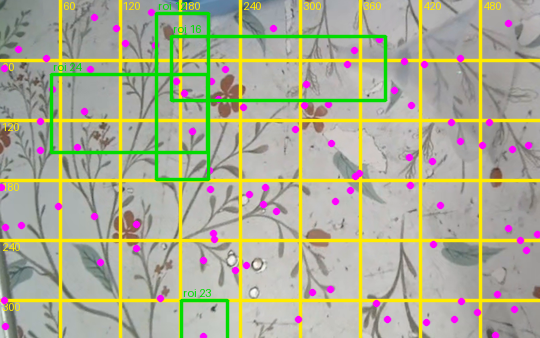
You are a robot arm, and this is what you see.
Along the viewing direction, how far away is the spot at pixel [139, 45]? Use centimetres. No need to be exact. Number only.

27

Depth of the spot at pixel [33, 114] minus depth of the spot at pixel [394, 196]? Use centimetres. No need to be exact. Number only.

8

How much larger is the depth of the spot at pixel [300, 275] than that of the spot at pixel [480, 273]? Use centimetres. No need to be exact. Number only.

3

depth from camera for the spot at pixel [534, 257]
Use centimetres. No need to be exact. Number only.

17

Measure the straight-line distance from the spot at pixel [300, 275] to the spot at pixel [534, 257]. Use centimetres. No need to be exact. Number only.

10

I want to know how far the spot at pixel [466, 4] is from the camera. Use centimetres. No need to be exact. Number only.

20

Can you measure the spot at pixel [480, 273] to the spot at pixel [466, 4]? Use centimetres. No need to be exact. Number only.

12

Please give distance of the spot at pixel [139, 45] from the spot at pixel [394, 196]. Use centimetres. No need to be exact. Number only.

16

